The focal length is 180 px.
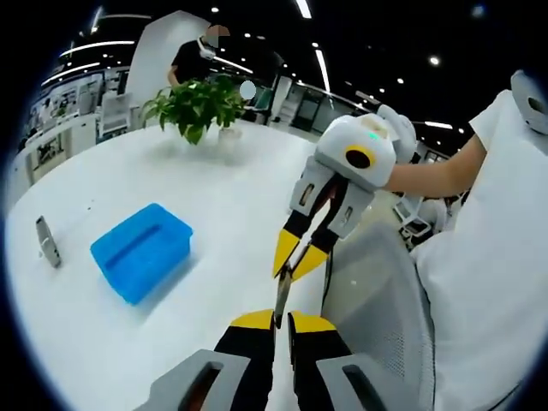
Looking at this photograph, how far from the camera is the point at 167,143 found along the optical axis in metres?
0.637

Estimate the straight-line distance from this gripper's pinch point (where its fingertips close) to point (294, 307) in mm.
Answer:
194

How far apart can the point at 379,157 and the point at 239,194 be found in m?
0.425

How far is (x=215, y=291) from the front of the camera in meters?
0.262

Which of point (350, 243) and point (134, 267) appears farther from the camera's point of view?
point (350, 243)

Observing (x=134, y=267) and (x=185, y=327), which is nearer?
(x=185, y=327)

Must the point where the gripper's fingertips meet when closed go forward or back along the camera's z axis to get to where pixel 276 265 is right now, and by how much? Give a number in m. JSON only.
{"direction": "forward", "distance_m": 0.055}

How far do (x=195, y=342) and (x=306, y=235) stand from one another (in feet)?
1.141

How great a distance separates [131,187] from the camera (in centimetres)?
35.9

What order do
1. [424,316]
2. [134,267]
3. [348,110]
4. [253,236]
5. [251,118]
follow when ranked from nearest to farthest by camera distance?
[424,316]
[134,267]
[253,236]
[251,118]
[348,110]

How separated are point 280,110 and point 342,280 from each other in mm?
5943

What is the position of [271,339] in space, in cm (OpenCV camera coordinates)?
(-0.5, 5.3, 7.0)

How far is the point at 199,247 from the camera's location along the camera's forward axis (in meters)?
0.318

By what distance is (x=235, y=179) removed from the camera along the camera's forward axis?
560 millimetres

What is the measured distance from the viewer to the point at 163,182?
1.390 ft

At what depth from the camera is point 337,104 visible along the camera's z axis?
4.573 meters

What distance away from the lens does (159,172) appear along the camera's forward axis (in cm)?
45.5

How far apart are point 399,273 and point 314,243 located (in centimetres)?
21.3

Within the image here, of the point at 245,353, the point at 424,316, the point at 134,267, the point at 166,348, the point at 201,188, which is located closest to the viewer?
the point at 245,353

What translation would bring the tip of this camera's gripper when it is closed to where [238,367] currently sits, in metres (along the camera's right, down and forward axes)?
(-0.020, -0.007, -0.068)

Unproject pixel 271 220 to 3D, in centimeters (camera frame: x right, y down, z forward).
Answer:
(-3.1, -0.6, 45.2)

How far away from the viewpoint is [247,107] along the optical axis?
152.9 centimetres

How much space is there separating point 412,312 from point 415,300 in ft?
0.069

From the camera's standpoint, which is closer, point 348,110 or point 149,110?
point 149,110

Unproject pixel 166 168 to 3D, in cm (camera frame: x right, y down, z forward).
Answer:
(-38.5, -18.0, 48.5)

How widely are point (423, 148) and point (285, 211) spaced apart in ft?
21.151

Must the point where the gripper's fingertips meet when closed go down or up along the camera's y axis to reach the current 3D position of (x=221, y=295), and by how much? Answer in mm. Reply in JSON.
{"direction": "down", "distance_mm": 58}
